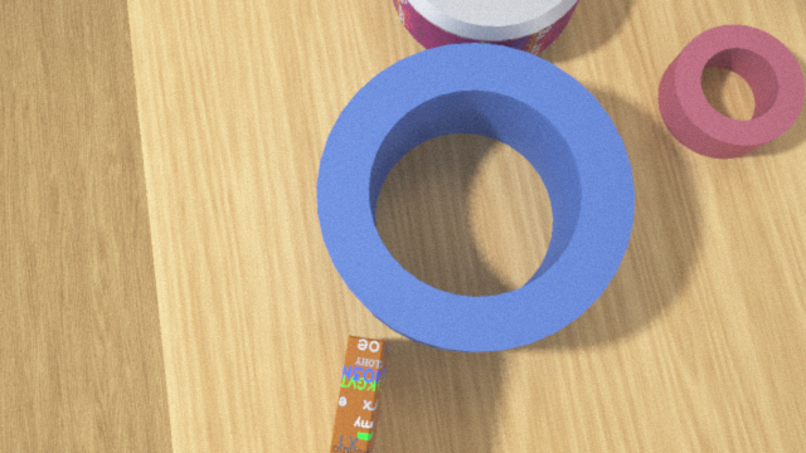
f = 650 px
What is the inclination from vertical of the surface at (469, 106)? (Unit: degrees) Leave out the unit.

0

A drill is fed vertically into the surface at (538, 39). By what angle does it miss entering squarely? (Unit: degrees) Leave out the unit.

90

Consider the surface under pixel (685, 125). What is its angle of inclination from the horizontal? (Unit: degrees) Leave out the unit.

89

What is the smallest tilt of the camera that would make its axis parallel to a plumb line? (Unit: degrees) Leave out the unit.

11

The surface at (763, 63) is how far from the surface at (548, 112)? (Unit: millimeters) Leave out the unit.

109

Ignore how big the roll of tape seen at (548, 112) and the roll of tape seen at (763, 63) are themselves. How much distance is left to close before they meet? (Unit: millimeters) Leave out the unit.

42

